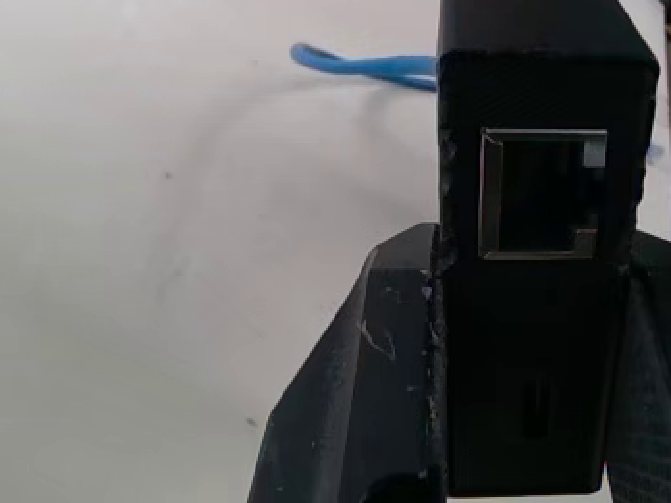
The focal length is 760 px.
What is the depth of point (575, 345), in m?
0.082
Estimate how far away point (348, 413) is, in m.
0.063
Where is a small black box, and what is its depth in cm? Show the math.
Location: (548, 72)
Edges: (440, 215), (635, 217)
Size in the image = sqrt((635 - 440)**2 + (217 - 215)**2) = 195 px
Actual size ~ 2.0 cm
Distance from the camera = focal length * actual size / size in the image = 760 * 2.0 / 195 = 7.8 cm
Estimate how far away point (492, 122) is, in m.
0.075
